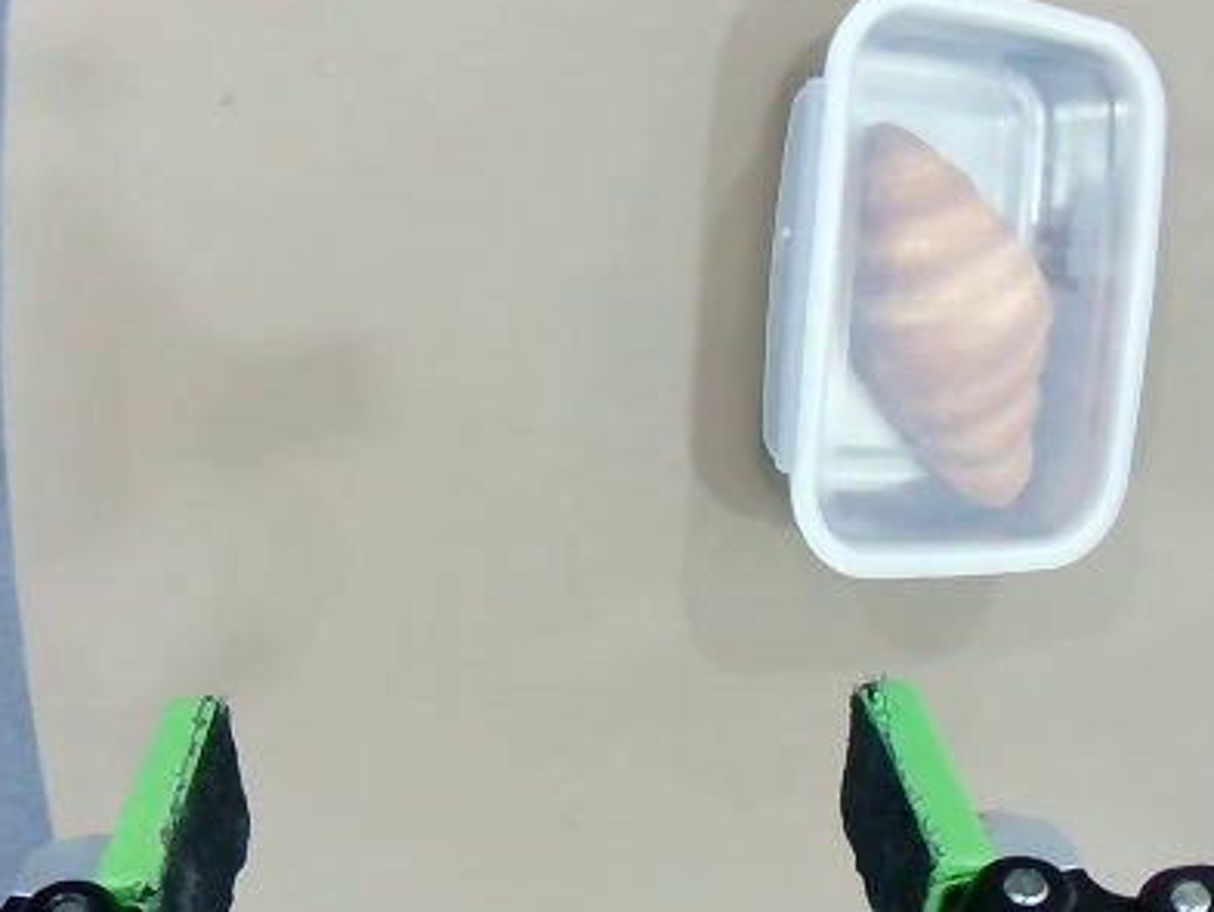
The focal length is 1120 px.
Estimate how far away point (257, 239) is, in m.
0.360
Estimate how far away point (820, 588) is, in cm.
43.0
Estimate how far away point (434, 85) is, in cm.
36.2
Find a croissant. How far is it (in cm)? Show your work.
Pixel: (949, 307)
Edges: (941, 481), (959, 169)
Size in pixels = sqrt((959 - 941)**2 + (481 - 169)**2) = 313 px
Physical size ~ 12.1 cm
Distance = focal length * physical size / size in pixels = 1120 * 12.1 / 313 = 43.3 cm
